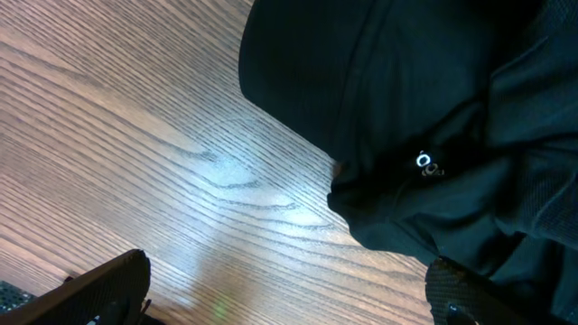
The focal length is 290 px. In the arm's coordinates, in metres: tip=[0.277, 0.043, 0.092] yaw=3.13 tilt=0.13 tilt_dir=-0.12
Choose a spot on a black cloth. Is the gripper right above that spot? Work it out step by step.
Black cloth: at (424, 86)
Where the gripper would land: (309, 148)
Offset right in the image ≈ 0.058 m
Offset up in the image ≈ 0.044 m
Image right, in the arm's axes = (cos(yaw), sin(yaw)) = (cos(3.13), sin(3.13)) = (-1.000, 0.012)
Image up, in the arm's axes = (-sin(yaw), cos(yaw)) = (-0.012, -1.000)
Move = offset right × image right + offset up × image up = 0.058 × (-1.000, 0.012) + 0.044 × (-0.012, -1.000) = (-0.059, -0.043) m
New position = tip + move = (0.277, 0.043) + (-0.059, -0.043) = (0.218, 0.000) m
Distance to move = √((-0.059)² + (-0.043)²) = 0.073 m
Lined up (within 0.02 m)? 0.073 ≥ 0.02, so no
